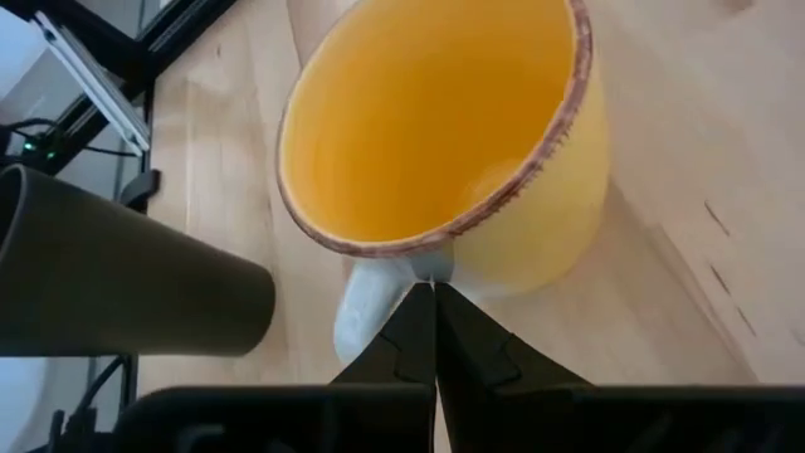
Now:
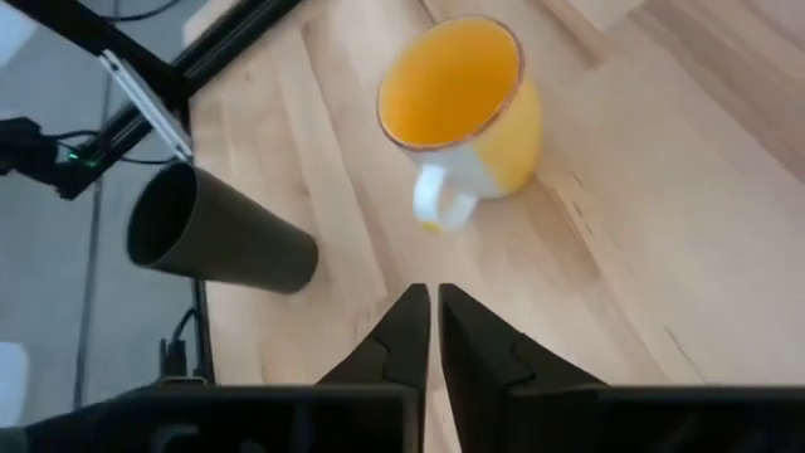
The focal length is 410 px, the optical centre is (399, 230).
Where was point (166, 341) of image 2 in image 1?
[66, 412]
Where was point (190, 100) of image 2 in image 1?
[157, 80]
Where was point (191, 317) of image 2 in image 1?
[119, 367]
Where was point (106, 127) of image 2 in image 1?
[65, 116]
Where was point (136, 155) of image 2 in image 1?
[98, 146]
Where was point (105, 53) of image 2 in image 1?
[37, 17]
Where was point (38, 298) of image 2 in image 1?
hidden
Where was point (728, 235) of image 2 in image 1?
out of view
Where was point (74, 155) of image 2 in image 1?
[30, 145]
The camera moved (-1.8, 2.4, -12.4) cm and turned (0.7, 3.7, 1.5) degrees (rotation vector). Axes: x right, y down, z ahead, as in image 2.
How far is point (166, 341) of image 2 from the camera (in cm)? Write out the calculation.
Same point in image 1: (66, 412)
Lens distortion: small
Corrected for the turn = (66, 412) rotated by (-0.7, -3.7, -1.5) degrees = (23, 438)
Disparity in x = 23 - 166 = -143 px
Pixels from centre = 23 - 399 = -376 px
Depth = (focal length * move right - pixels from centre * move ahead) / disparity = (410 * (-1.8) - (-376) * (-12.4)) / (-143) = (-738 - 4662.4) / (-143) = -5400.4 / (-143) = 37.8 cm
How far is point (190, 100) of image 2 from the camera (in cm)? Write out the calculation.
Same point in image 1: (157, 80)
Lens distortion: small
Corrected for the turn = (157, 80) rotated by (-0.7, -3.7, -1.5) degrees = (117, 86)
Disparity in x = 117 - 190 = -73 px
Pixels from centre = 117 - 399 = -282 px
Depth = (focal length * move right - pixels from centre * move ahead) / disparity = (410 * (-1.8) - (-282) * (-12.4)) / (-73) = (-738 - 3496.8) / (-73) = -4234.8 / (-73) = 58.0 cm
